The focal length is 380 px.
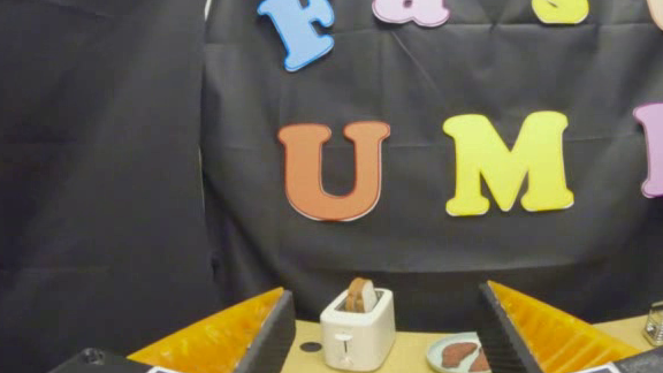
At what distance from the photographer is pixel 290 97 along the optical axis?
1.053 m

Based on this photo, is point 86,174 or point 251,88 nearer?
point 86,174

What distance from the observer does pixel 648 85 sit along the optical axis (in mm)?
762

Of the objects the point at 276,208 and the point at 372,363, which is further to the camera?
the point at 276,208

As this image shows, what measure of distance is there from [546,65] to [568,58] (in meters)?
0.077

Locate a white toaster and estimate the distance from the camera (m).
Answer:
(356,333), 0.695 m

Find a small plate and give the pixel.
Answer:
[455, 357]

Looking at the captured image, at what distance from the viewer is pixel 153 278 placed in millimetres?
932

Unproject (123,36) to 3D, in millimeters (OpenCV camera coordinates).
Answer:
(-604, -455, 868)

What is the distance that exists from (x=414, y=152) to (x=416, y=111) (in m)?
0.128

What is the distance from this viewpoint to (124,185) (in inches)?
35.12

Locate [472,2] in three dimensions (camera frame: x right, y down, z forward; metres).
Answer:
(0.400, -0.611, 0.920)

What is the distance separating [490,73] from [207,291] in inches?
42.68

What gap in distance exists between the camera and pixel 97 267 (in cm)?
81.7

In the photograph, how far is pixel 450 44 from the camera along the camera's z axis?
0.934 metres

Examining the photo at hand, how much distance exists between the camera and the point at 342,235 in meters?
0.988

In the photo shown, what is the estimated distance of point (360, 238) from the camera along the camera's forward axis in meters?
0.974

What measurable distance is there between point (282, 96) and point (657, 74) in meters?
1.139

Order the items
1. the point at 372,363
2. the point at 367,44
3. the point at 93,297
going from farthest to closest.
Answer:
the point at 367,44
the point at 93,297
the point at 372,363
